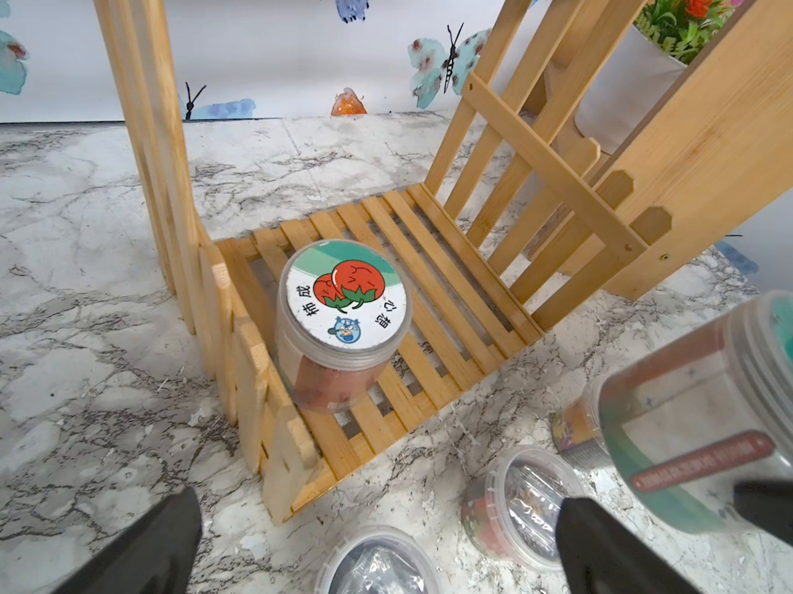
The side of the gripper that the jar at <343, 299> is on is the left.
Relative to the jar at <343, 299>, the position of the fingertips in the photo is lower.
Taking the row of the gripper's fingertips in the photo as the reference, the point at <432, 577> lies below it.
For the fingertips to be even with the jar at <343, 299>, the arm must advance 142 mm.
